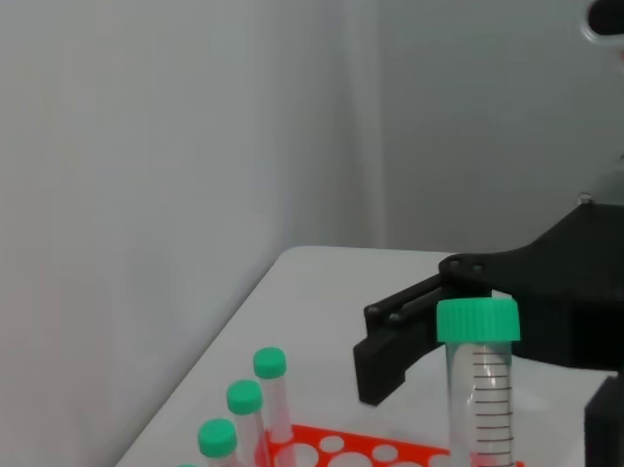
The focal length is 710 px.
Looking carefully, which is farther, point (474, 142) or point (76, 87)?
point (474, 142)

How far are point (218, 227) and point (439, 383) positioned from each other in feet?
0.863

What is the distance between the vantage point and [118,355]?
0.559 meters

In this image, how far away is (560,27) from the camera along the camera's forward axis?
3.457 ft

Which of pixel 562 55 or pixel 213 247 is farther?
pixel 562 55

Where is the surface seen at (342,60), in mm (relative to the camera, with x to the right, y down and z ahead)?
(43, -246, 1020)

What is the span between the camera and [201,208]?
0.668 m

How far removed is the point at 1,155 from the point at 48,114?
0.049m

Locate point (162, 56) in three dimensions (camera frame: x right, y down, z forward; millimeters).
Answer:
(-123, -145, 590)

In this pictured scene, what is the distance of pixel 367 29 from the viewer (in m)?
1.113

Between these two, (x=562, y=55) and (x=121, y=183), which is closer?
(x=121, y=183)

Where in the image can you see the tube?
(479,433)

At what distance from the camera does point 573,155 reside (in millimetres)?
1134

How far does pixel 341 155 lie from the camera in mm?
1045

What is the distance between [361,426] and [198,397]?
144mm

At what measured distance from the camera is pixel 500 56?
3.619 ft

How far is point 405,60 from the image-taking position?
115.3cm

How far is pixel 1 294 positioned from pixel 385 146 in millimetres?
873
